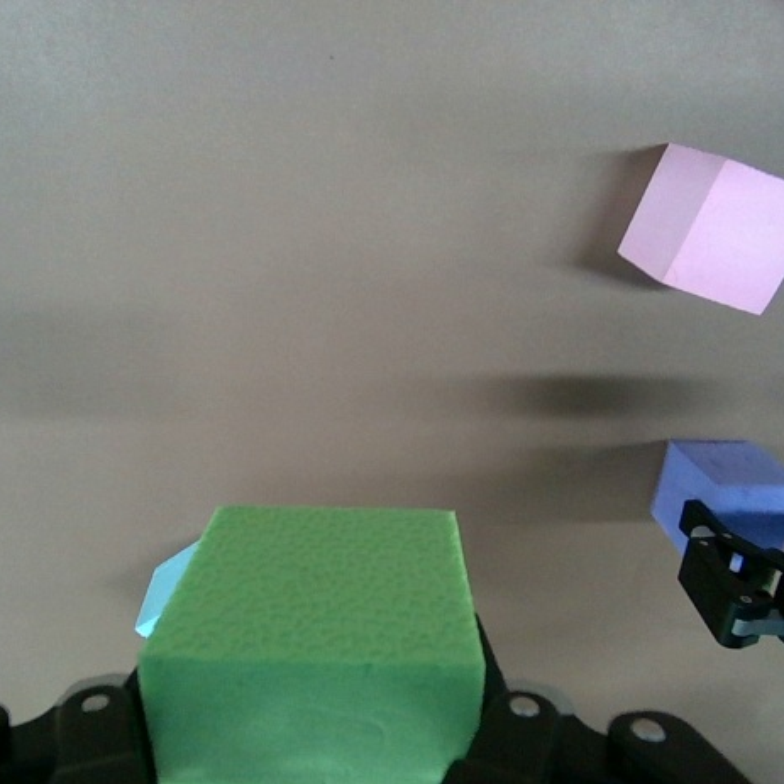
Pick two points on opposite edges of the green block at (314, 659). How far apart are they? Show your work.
Actual size ≈ 6.1 cm
Opposite edges: (139, 659), (481, 659)
Size in the image = 481 - 139 = 342 px
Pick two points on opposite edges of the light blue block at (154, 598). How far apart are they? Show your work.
Actual size ≈ 6.1 cm
Opposite edges: (136, 631), (181, 551)
Size in the image = √((181 - 136)² + (631 - 551)²) = 92 px
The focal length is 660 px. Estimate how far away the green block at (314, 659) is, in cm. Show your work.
Distance from the camera = focal length × actual size / size in the image = 660 × 6.1 / 342 = 11.8 cm
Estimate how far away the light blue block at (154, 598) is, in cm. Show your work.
Distance from the camera = focal length × actual size / size in the image = 660 × 6.1 / 92 = 43.8 cm
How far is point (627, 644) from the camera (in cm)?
53.6
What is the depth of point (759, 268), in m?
0.324
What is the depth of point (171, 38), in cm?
31.4
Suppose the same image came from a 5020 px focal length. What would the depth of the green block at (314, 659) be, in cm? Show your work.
Distance from the camera = focal length × actual size / size in the image = 5020 × 6.1 / 342 = 89.5 cm
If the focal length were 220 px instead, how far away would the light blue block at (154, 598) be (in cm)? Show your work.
Distance from the camera = focal length × actual size / size in the image = 220 × 6.1 / 92 = 14.6 cm
